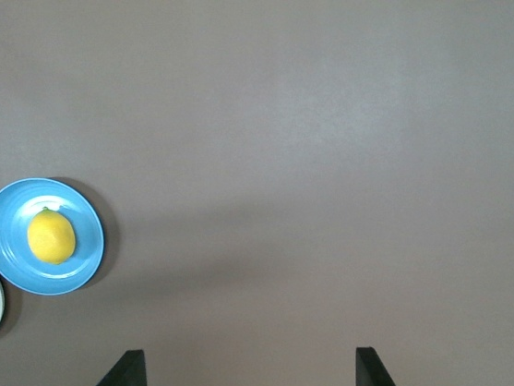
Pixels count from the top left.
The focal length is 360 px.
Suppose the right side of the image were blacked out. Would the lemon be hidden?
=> no
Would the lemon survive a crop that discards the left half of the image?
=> no
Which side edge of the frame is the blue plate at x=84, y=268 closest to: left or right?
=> left
